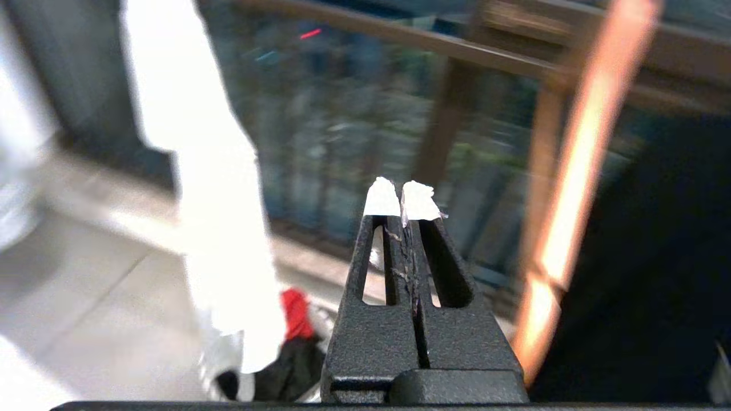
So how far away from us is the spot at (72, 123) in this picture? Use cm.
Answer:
141.9
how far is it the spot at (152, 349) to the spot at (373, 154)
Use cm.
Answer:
103.3
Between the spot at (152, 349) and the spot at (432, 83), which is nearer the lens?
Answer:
spot at (432, 83)
